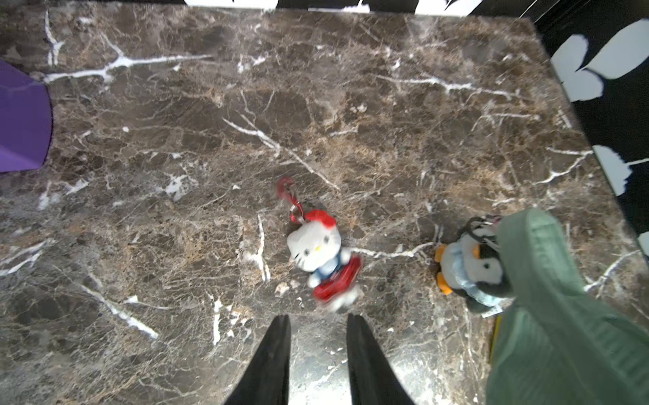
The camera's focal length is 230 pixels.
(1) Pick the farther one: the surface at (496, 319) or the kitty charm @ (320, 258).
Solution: The surface at (496, 319).
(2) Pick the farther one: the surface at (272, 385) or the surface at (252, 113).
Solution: The surface at (252, 113).
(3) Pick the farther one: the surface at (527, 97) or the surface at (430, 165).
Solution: The surface at (527, 97).
